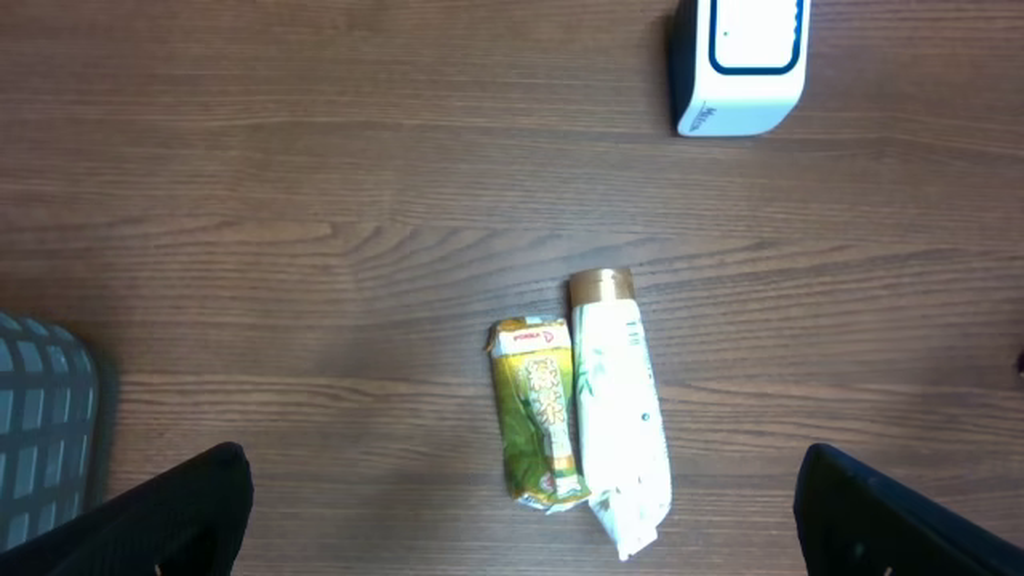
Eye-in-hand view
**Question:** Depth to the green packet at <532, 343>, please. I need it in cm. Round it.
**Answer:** 37

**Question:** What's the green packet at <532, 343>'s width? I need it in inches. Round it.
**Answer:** 2

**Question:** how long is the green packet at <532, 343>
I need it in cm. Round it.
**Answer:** 14

